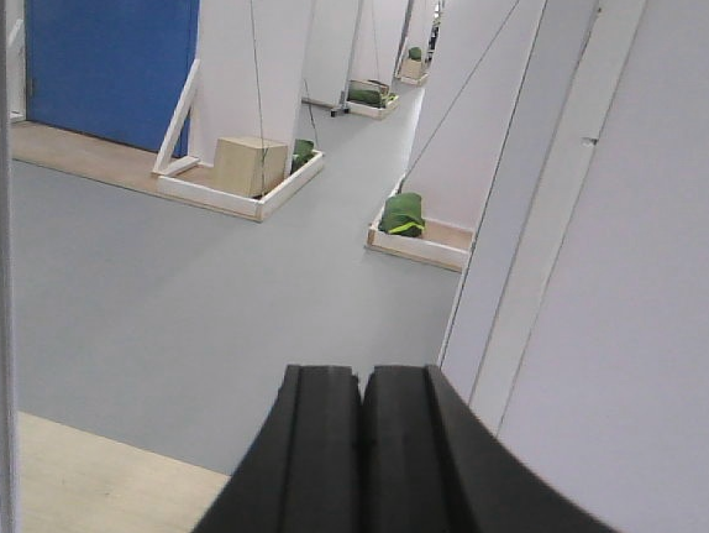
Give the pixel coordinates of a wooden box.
(251, 165)
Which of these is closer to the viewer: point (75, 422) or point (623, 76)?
Point (623, 76) is nearer the lens.
